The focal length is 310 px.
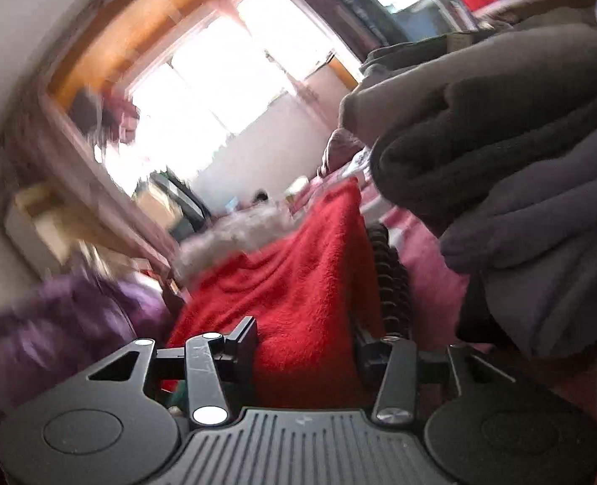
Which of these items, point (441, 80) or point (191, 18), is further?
point (191, 18)

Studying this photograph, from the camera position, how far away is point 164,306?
69.1 cm

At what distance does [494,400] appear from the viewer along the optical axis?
2.11 inches

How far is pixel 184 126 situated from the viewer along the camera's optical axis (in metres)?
2.943

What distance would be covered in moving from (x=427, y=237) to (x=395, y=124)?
0.152 metres

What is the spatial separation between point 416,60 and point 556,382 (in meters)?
0.251

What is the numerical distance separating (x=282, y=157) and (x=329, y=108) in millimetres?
712

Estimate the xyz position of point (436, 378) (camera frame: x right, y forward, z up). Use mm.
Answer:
(38, 75, -38)

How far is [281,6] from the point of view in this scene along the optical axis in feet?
8.186

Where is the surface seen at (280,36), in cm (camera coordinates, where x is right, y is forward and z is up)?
(-18.5, 268.7, 210.4)

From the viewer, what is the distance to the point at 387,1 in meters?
1.249

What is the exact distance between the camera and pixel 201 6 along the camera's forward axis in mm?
2454

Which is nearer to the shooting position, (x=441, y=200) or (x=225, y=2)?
(x=441, y=200)

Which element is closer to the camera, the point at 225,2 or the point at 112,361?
the point at 112,361

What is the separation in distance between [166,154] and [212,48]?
122.2 cm

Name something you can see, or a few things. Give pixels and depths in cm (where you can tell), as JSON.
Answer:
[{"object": "red cloth", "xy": [306, 270]}, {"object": "grey folded clothes", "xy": [537, 178], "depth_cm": 9.0}]

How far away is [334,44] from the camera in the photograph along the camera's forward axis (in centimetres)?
163.0

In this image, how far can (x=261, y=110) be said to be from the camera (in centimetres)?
298.1
